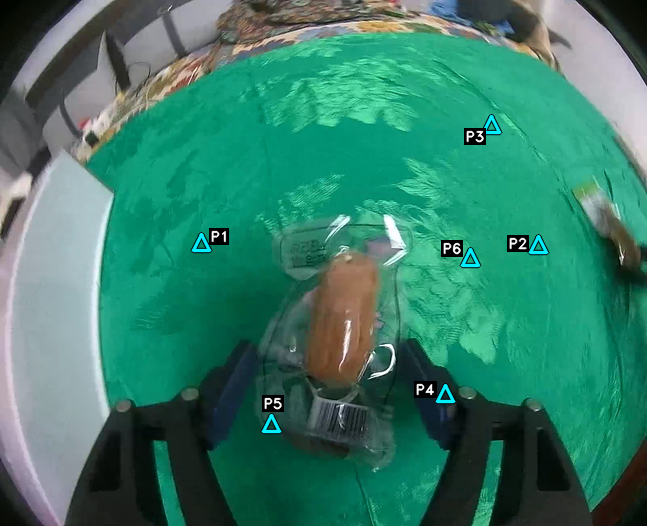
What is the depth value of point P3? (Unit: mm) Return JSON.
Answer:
{"estimate_mm": 163}
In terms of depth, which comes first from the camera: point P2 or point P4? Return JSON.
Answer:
{"estimate": "point P4"}
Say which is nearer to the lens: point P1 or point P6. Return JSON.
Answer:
{"estimate": "point P6"}
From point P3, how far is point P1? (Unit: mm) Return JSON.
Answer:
{"estimate_mm": 272}
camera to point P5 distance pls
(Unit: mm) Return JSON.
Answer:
{"estimate_mm": 112}
